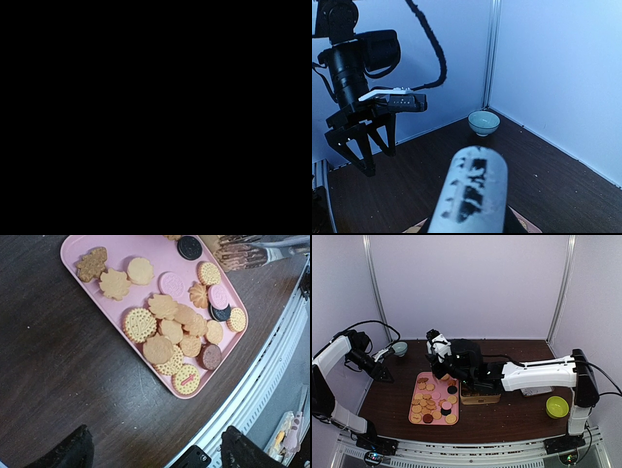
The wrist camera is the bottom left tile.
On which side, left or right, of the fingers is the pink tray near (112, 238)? left
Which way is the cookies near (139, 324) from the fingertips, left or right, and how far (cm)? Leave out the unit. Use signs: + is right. -2.4
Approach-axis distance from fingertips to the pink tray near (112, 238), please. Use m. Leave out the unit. 0.220
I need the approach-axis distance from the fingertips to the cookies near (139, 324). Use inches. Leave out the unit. 6.8
